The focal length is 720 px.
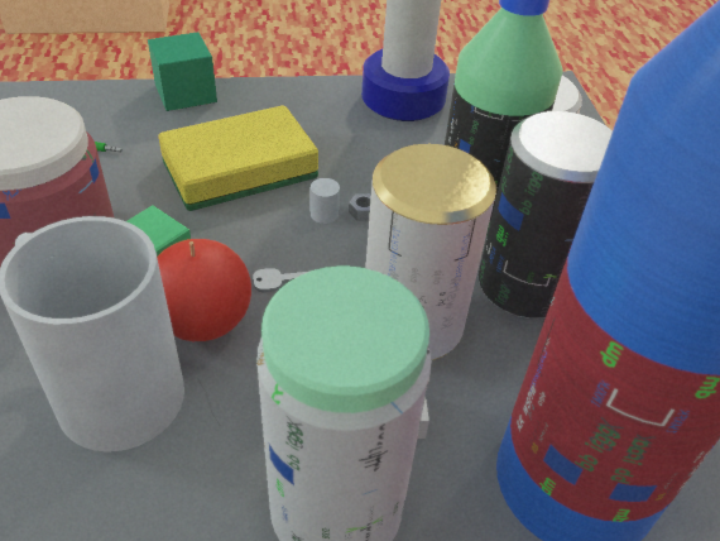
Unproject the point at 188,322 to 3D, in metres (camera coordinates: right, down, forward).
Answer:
(-0.099, 0.030, 0.415)

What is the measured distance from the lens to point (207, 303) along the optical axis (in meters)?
0.413

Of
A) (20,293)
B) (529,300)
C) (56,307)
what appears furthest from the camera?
(529,300)

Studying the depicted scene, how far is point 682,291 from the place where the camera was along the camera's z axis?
234 mm

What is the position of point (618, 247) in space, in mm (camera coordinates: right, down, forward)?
(88, -8, 246)

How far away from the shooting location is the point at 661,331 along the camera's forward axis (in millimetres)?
249

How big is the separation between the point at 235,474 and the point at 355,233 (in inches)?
8.10

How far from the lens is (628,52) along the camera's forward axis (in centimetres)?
219.9

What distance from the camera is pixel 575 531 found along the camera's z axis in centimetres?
35.1

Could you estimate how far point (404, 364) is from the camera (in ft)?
0.841

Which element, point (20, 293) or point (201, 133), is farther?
point (201, 133)

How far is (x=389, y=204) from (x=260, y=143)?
0.708ft

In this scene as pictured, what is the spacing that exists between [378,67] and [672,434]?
17.02 inches

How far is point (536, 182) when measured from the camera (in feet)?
1.315

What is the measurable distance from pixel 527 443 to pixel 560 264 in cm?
13.2

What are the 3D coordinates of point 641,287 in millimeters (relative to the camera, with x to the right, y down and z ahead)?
(95, 6, 244)

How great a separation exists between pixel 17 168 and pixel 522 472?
0.322 metres

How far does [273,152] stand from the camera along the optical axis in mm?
546

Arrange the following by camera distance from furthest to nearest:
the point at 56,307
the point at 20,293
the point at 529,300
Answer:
1. the point at 529,300
2. the point at 56,307
3. the point at 20,293

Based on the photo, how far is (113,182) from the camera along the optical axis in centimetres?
55.4

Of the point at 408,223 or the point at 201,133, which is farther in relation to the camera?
the point at 201,133

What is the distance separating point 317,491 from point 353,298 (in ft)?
0.270
